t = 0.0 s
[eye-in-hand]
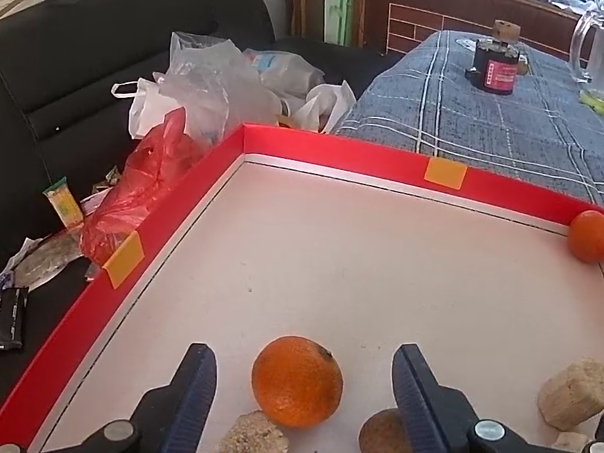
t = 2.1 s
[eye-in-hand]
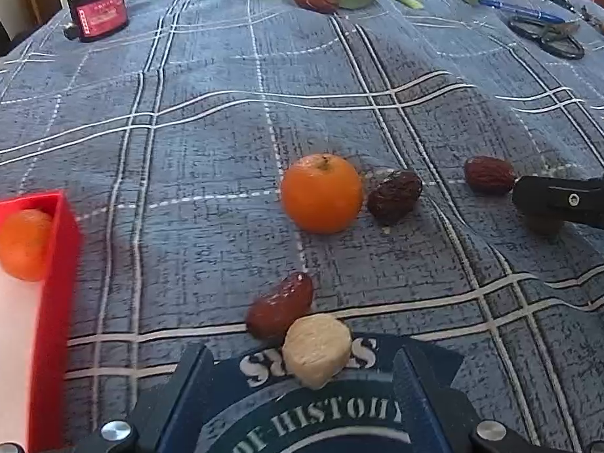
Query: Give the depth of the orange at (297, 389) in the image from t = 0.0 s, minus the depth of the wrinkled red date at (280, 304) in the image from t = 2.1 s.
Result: -2.5 cm
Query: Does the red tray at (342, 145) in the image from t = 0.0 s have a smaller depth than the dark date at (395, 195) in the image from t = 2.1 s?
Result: nope
